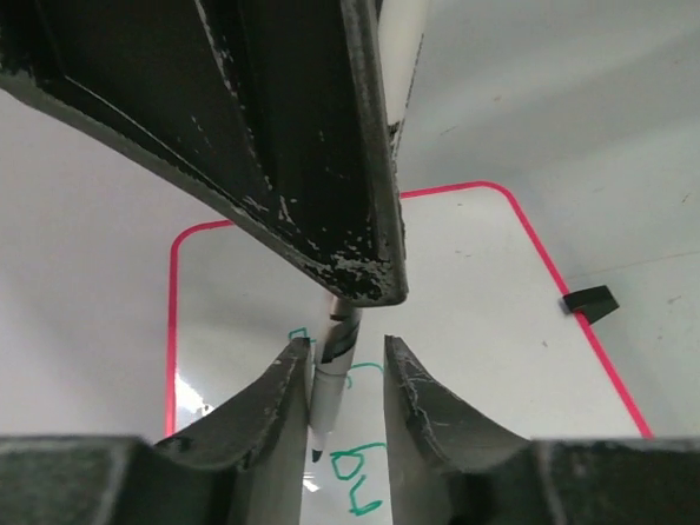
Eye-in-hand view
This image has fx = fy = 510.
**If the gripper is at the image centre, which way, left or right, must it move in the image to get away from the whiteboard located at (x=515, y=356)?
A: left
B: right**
A

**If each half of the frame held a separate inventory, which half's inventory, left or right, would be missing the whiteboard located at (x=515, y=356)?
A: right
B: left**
B

